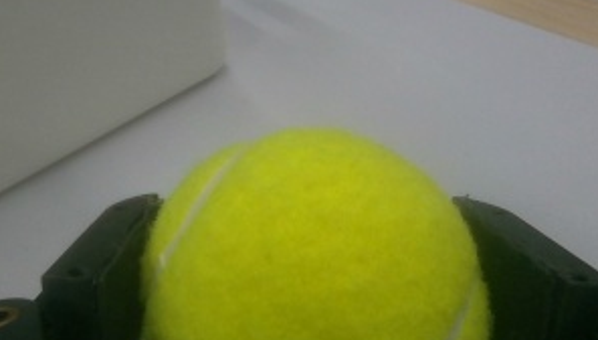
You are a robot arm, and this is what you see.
The camera's distance to the ball located at column 316, row 284 comes out to 5.7 cm.
The spot at pixel column 528, row 171 is at a depth of 20.3 cm.
Looking at the spot at pixel column 459, row 114 and the spot at pixel column 261, row 253, the one further back is the spot at pixel column 459, row 114.
From the lens, the spot at pixel column 514, row 100 is about 23.7 cm away.
